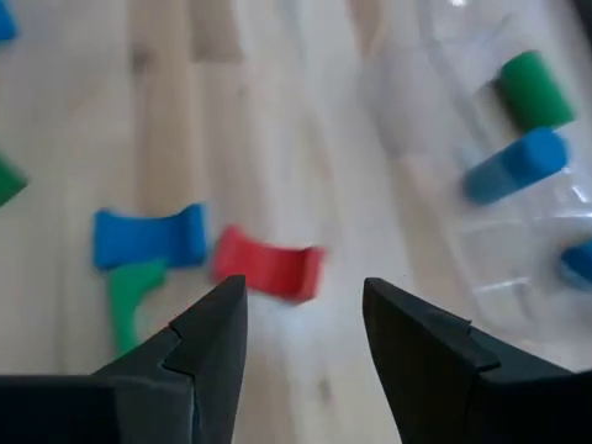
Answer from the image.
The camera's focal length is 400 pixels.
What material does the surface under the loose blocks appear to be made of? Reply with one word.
Wood
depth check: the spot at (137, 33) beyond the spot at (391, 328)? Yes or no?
Yes.
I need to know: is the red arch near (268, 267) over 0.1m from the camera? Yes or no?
Yes.
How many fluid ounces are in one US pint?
16 US fluid ounces
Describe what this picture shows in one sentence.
A black two-fingered gripper is held above a pale wooden surface with blue, red and green blocks on it, beside a clear plastic container that holds green and blue pieces.
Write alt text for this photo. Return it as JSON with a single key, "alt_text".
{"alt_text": "Blurry view past black gripper fingers of colored blocks on a wooden surface next to a clear plastic container"}
